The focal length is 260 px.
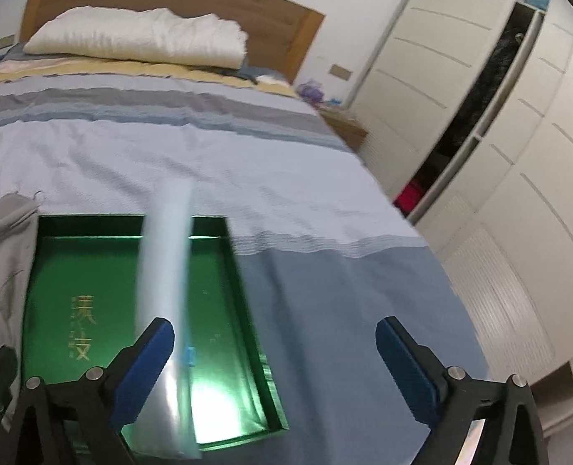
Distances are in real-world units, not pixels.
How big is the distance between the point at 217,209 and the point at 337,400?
0.249 meters

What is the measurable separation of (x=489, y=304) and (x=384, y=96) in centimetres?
133.5

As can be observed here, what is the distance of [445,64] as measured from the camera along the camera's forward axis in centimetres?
98.2

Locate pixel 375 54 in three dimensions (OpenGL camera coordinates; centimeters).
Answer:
(63.3, 126.3, -142.1)

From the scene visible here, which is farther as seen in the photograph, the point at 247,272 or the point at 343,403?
the point at 247,272

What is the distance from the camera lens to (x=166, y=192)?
22.0cm

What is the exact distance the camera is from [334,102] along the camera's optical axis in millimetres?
1671

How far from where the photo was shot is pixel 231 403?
159 millimetres

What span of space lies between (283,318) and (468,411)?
0.651 feet

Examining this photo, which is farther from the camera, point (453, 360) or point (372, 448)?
point (453, 360)

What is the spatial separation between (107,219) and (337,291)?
0.836 ft

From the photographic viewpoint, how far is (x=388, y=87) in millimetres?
1370

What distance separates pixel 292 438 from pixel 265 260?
18.1cm

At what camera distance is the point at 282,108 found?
75.6cm

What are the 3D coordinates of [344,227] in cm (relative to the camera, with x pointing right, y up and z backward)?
(8.7, 0.8, -38.3)

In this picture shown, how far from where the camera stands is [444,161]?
115.1 cm

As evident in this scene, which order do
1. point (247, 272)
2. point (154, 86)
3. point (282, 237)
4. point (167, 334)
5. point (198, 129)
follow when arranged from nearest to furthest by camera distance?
1. point (167, 334)
2. point (247, 272)
3. point (282, 237)
4. point (198, 129)
5. point (154, 86)

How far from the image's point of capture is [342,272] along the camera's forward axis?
0.310 meters

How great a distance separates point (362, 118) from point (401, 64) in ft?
1.608

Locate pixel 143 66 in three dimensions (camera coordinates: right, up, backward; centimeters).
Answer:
(-52.8, 64.2, -71.5)

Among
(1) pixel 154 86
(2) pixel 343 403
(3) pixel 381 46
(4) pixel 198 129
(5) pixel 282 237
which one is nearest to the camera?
(2) pixel 343 403

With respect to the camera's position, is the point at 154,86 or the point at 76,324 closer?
the point at 76,324

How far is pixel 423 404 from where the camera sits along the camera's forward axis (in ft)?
0.198
